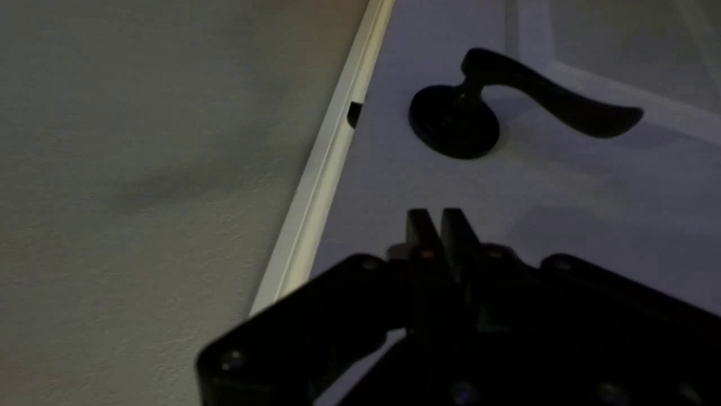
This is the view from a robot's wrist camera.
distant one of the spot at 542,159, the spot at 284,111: The spot at 284,111
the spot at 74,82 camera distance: 547 millimeters
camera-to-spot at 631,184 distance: 329 millimeters
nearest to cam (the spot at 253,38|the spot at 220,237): The spot at 220,237
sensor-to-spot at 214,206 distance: 474 millimeters
